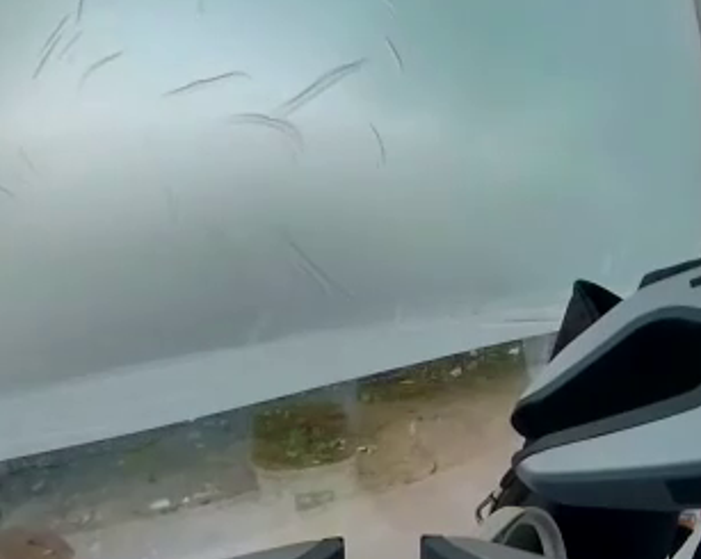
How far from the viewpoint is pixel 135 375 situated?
216 millimetres

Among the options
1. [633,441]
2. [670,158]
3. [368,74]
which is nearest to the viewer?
[633,441]

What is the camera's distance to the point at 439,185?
0.304 metres

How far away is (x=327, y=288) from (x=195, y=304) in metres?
0.097

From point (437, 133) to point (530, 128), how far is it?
0.135 meters

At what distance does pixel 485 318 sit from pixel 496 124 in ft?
0.647

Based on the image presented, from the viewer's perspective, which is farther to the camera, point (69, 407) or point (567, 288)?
point (567, 288)

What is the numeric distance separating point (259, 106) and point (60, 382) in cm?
23.0

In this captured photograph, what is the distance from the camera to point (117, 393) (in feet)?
0.694

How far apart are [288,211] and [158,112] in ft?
0.356

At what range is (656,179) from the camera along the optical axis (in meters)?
0.516

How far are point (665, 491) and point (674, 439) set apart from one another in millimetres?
16

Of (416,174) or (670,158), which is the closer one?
(416,174)

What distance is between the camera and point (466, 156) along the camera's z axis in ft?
1.034

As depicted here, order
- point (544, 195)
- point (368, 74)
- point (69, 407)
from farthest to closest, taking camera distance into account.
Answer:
point (544, 195) → point (368, 74) → point (69, 407)

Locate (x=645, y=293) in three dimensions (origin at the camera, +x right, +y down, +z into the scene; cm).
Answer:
(12.9, -0.1, 12.5)

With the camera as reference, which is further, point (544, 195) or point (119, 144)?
point (544, 195)

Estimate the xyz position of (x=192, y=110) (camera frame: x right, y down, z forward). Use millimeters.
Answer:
(-103, -114, 221)

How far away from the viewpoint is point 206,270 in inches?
9.16

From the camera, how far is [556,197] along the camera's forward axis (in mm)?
380

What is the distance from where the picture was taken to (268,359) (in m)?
0.254

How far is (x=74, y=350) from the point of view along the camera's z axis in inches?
7.85

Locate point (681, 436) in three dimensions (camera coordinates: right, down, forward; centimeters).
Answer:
(9.3, 3.8, 6.5)
